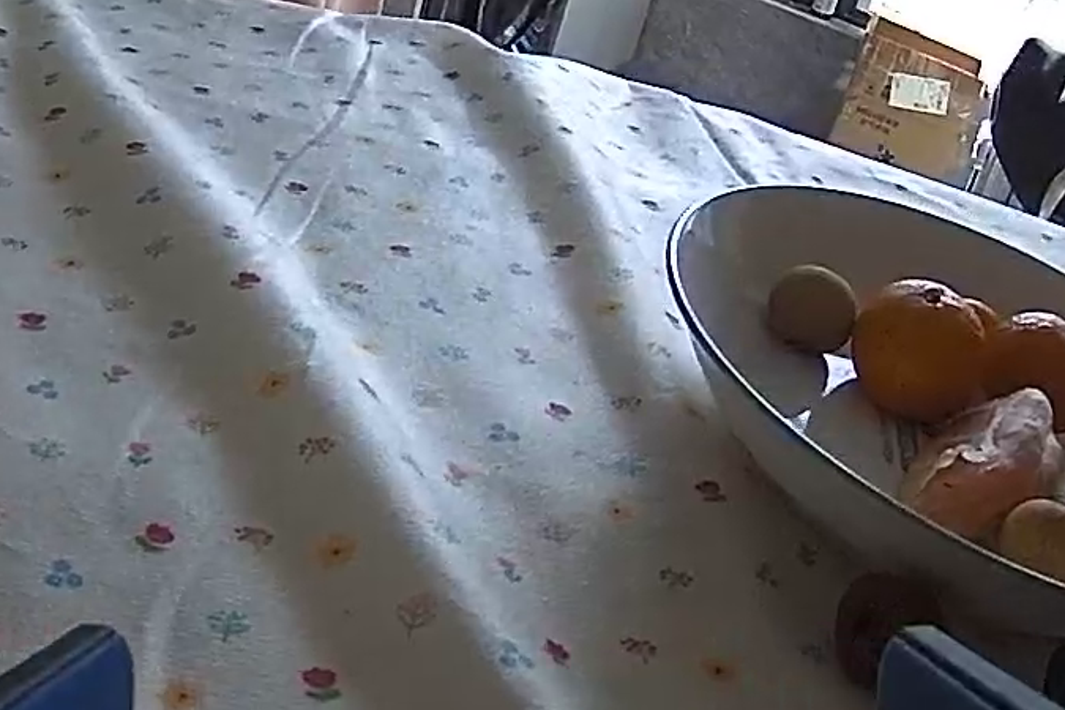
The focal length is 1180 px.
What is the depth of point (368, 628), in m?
0.220
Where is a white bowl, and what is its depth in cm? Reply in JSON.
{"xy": [822, 463], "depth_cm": 24.9}
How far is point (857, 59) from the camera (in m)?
2.526
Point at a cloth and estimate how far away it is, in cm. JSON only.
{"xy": [270, 341], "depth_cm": 27.8}
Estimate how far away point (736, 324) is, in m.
0.340
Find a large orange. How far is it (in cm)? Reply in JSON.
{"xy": [919, 335], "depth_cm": 32.8}
